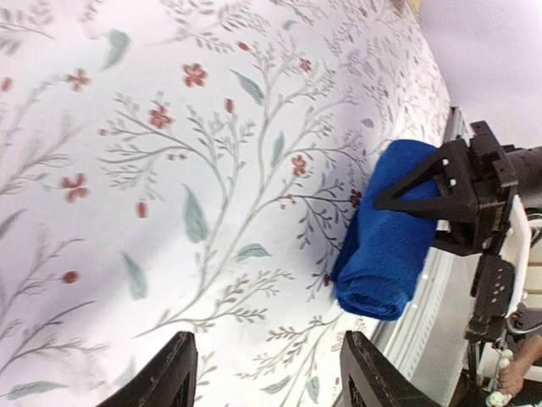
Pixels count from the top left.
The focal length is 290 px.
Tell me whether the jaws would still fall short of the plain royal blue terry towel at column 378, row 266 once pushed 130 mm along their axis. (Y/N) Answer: N
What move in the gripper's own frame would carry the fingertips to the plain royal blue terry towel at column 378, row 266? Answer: right: 7.0 cm, down: 2.7 cm, forward: 7.6 cm
